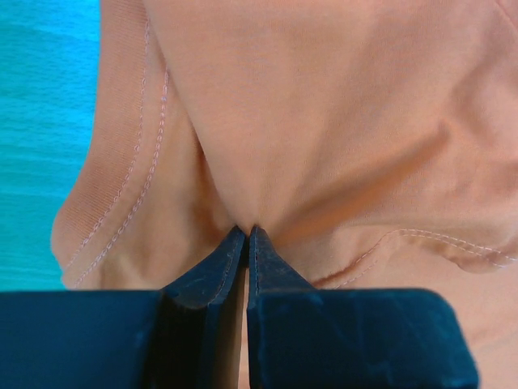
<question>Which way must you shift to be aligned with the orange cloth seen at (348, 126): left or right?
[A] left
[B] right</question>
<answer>B</answer>
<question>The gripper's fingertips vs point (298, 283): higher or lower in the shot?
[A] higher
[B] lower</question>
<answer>A</answer>
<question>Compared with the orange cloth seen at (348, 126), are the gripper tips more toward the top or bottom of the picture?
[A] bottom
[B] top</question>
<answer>A</answer>
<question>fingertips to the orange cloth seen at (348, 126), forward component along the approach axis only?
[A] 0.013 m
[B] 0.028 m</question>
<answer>B</answer>
